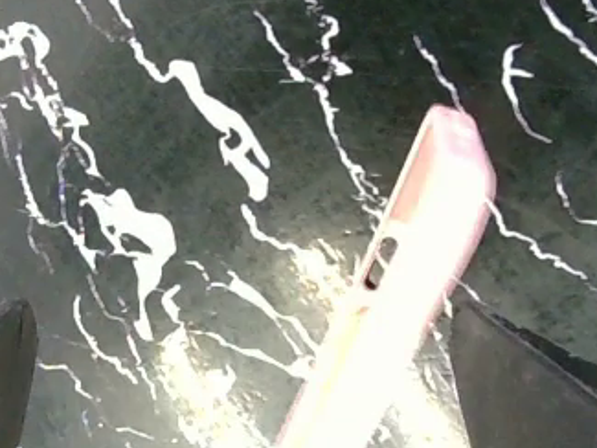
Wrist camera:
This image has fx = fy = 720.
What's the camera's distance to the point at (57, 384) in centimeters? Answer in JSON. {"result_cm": 28.7}
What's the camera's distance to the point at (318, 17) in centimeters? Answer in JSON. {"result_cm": 21.0}
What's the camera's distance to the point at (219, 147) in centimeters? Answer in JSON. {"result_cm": 23.3}
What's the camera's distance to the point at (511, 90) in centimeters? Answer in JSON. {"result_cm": 19.8}
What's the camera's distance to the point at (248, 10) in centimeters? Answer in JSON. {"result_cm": 21.7}
